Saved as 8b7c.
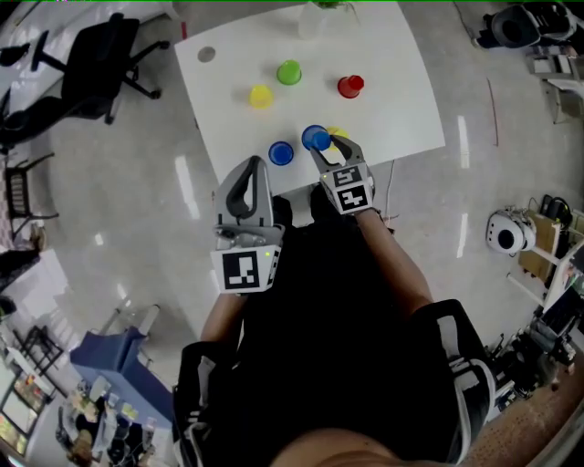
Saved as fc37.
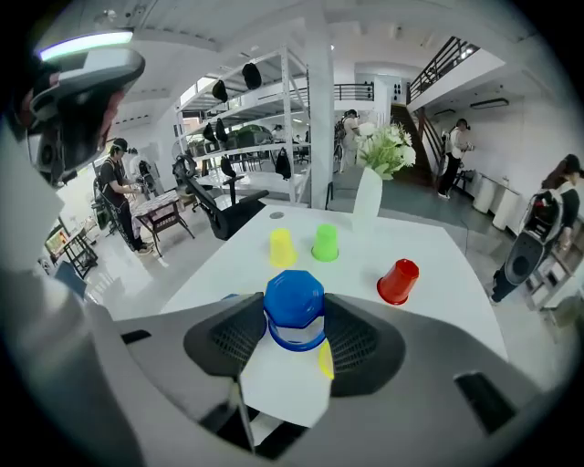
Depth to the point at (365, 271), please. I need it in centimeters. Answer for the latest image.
~29.5 centimetres.
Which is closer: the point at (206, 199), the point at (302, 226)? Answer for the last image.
The point at (302, 226).
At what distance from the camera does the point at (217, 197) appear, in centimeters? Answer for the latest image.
~255.5 centimetres.
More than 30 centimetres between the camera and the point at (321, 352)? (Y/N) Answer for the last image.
N.
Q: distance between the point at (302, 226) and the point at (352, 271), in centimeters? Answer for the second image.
~22.7 centimetres.
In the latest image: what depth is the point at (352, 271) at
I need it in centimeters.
~30.2 centimetres.
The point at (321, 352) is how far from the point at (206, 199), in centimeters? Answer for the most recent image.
~105.8 centimetres.
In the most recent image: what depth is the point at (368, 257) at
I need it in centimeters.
~33.3 centimetres.
